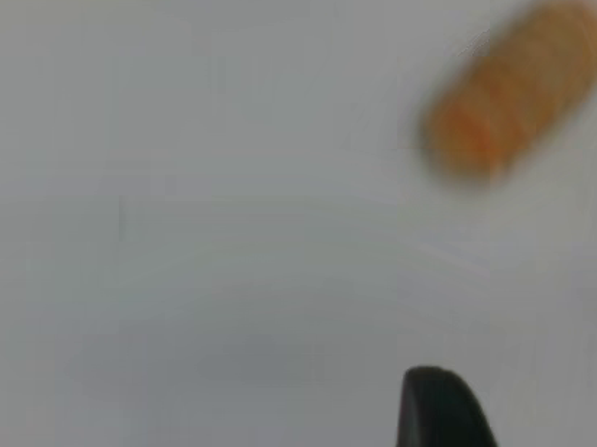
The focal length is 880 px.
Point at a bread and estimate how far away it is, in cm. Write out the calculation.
Position in the image: (522, 83)
Edges: (484, 47), (558, 125)
Size in the image = √((558 − 484)² + (125 − 47)²) = 108 px
Real size ≈ 6.3 cm
Depth = focal length × real size / size in the image = 880 × 6.3 / 108 = 51.3 cm
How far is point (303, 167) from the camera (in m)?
0.534
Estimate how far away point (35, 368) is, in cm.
47.4
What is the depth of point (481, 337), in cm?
47.3
